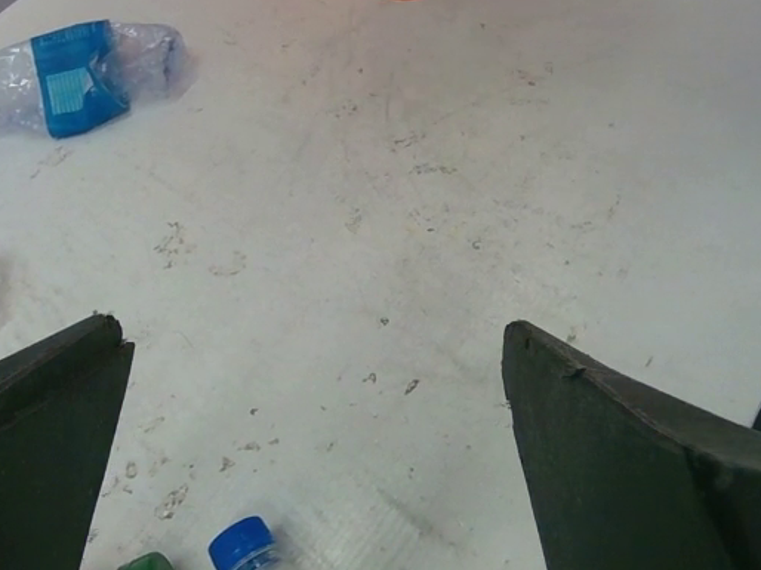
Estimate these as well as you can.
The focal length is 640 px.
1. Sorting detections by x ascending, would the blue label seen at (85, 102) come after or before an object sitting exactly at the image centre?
Before
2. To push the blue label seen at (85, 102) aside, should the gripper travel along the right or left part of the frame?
Left
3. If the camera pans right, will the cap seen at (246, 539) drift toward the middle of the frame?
No
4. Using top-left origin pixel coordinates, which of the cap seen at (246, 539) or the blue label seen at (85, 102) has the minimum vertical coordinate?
The blue label
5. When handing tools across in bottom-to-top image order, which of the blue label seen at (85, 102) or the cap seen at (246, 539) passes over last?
The blue label
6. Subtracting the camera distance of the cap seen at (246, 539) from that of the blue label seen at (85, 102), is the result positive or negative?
Positive
